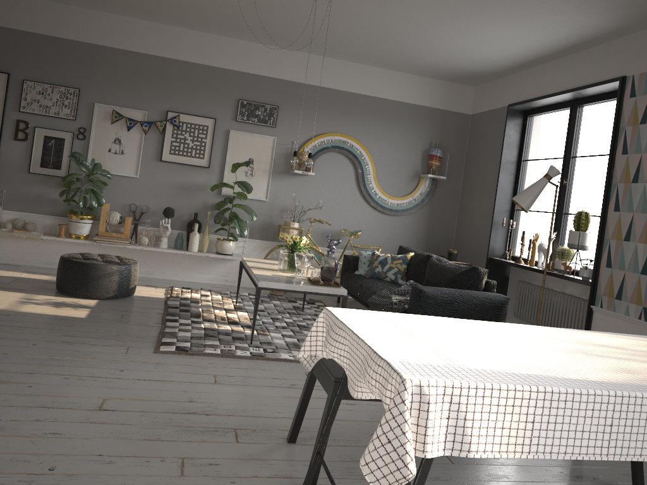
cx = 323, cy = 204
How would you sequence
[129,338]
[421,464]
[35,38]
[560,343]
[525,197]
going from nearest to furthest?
[421,464]
[560,343]
[129,338]
[525,197]
[35,38]

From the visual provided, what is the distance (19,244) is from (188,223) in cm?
189

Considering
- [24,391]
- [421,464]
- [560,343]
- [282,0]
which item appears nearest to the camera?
[421,464]

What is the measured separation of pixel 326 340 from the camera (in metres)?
1.91

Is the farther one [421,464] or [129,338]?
[129,338]

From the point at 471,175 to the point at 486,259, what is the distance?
1259 mm

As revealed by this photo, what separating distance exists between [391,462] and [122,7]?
239 inches

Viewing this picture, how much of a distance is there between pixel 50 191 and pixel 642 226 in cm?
600

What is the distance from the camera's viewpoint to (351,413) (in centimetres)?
319

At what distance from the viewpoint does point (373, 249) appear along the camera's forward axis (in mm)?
7326

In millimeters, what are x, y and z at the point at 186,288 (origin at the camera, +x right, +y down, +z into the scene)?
(-1512, 936, 6179)

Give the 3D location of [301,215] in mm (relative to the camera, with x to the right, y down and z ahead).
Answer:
(-284, 144, 7083)

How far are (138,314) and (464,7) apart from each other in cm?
385

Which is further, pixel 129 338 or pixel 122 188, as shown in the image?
pixel 122 188

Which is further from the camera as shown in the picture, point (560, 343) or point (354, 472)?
point (354, 472)

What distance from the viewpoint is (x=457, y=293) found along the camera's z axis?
15.4ft

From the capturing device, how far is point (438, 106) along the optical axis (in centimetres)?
746

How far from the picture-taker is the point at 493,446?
1.38 meters

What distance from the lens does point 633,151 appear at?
4.70 m

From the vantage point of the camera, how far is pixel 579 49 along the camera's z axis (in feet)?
18.0

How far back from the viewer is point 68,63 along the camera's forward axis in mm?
6388

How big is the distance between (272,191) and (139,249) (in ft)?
5.61

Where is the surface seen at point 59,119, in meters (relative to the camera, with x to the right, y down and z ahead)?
(-3.02, -0.97, 6.38)
